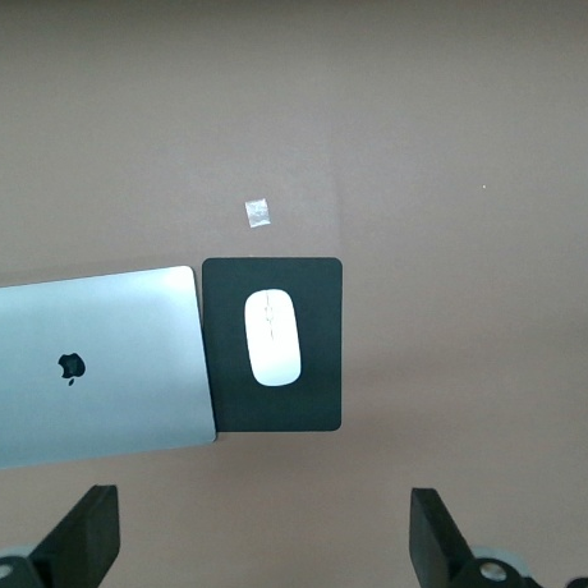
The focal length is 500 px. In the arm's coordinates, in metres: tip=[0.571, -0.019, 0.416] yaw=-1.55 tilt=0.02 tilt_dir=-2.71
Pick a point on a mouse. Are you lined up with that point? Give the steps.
Mouse: at (274, 338)
Where the gripper would land: (284, 329)
Gap right in the picture ≈ -0.012 m
Gap up in the picture ≈ -0.010 m
Picture right, in the arm's axes = (cos(yaw), sin(yaw)) = (cos(-1.55), sin(-1.55)) = (0.021, -1.000)
Picture up, in the arm's axes = (-sin(yaw), cos(yaw)) = (1.000, 0.021)
Move = gap right * picture right + gap up * picture up = -0.012 * (0.021, -1.000) + (-0.010) * (1.000, 0.021) = (-0.010, 0.012) m
Goal = tip + move = (0.571, -0.019) + (-0.010, 0.012) = (0.561, -0.007) m
Length of the move = sqrt((-0.010)^2 + 0.012^2) = 0.016 m
Lined up (within 0.02 m)? 0.016 < 0.02, so yes
